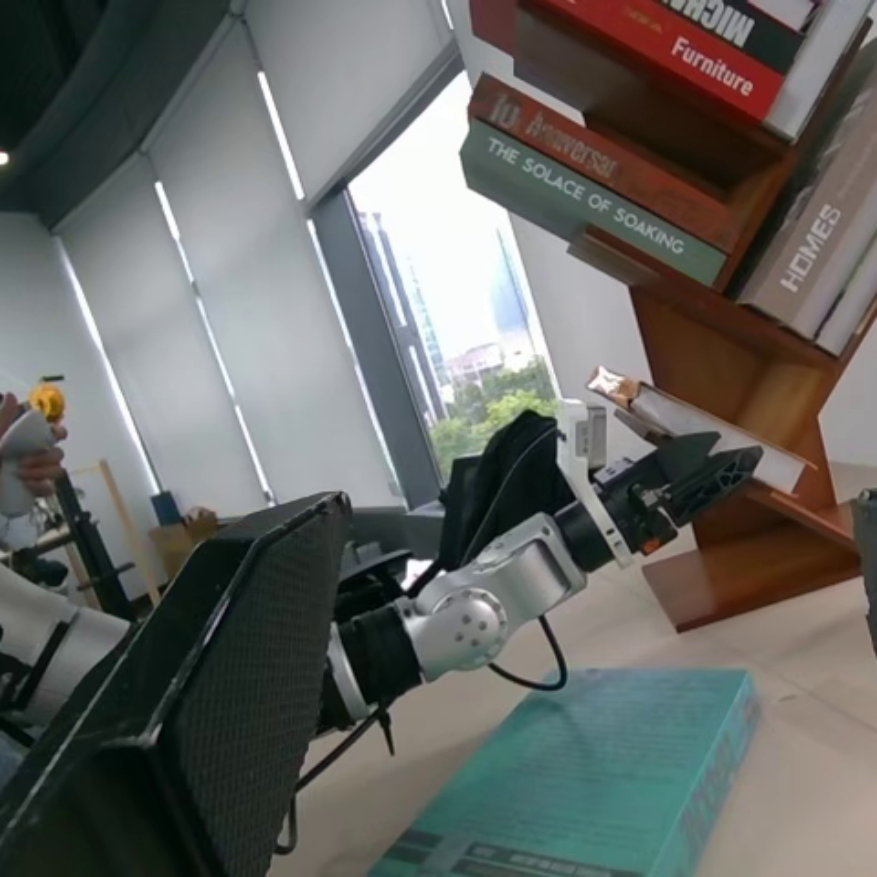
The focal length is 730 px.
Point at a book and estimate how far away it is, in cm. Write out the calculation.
Pixel: (508, 172)
Opposite edges: (462, 148), (714, 281)
Size in the image = √((714 − 462)² + (281 − 148)²) = 285 px
Physical size ≈ 21.8 cm
Depth = focal length × physical size / size in the image = 730 × 21.8 / 285 = 55.8 cm
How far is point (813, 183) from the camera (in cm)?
54.4
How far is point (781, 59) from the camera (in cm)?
52.6
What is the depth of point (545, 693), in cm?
54.1
